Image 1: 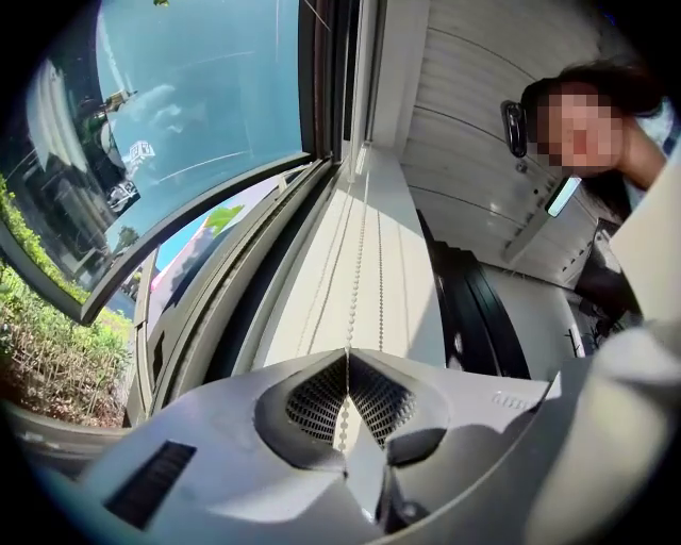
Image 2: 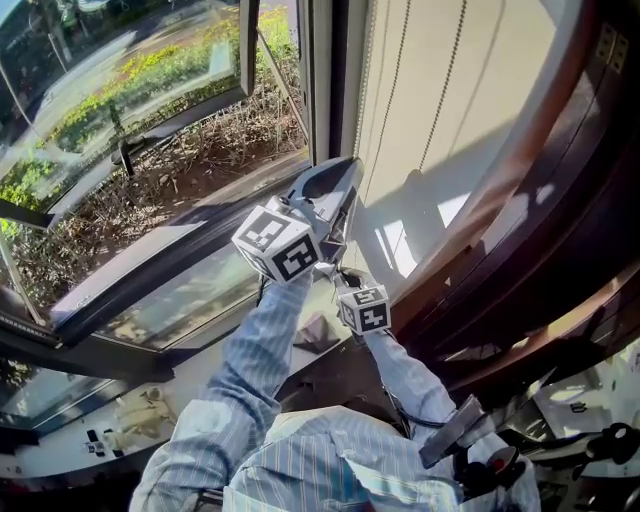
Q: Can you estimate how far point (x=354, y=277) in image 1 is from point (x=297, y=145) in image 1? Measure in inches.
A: 20.5
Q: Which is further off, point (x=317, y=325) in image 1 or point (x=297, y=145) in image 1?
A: point (x=297, y=145) in image 1
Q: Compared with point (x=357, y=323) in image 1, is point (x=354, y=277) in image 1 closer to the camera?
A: nope
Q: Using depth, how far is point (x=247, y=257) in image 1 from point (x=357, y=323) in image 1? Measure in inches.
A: 6.6
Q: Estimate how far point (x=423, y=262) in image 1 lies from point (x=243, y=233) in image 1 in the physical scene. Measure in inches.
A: 12.5
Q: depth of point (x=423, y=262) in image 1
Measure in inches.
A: 11.3
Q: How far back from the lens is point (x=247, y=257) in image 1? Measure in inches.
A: 7.3
